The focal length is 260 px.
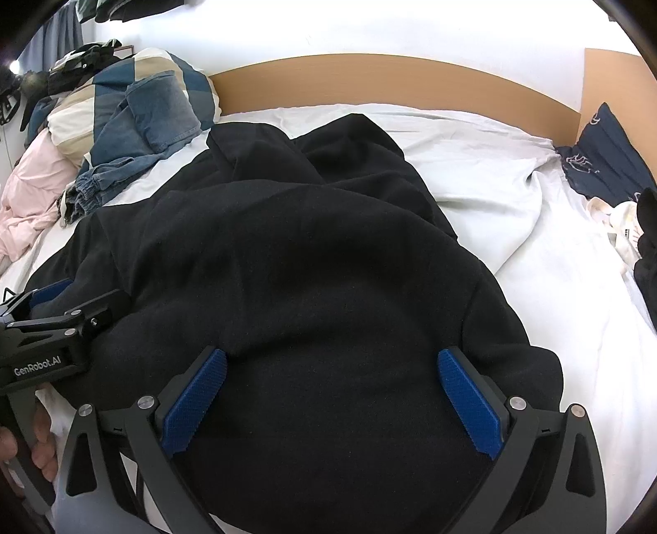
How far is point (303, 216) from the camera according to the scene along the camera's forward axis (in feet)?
0.357

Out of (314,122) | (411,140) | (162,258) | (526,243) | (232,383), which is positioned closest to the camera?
(232,383)

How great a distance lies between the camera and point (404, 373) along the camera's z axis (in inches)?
3.77

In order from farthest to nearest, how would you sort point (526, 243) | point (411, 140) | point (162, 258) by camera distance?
point (411, 140)
point (526, 243)
point (162, 258)

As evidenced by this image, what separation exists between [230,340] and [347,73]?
3.094 ft

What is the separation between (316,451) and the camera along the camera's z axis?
0.076m

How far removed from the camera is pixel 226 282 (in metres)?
0.111

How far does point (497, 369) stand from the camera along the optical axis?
9.3cm

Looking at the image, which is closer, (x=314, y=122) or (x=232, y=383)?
(x=232, y=383)

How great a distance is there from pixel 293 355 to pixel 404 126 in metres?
0.628

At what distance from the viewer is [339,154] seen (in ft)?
0.899

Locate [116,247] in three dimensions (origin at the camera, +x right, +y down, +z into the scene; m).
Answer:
(-0.150, -0.015, 0.133)

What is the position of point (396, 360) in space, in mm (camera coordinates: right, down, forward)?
(29, 39, 98)

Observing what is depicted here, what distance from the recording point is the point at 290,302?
106 millimetres

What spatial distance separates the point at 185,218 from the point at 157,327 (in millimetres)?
59

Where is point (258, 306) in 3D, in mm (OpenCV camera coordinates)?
(-30, 17, 106)

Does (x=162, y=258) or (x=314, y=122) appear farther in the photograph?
(x=314, y=122)

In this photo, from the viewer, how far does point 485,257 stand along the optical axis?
192 millimetres

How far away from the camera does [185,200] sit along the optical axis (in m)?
0.127

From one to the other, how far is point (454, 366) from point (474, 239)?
0.165 m

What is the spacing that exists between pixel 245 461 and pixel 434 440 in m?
0.074

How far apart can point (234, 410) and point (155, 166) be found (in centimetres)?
60.6

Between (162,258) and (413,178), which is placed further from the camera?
(413,178)
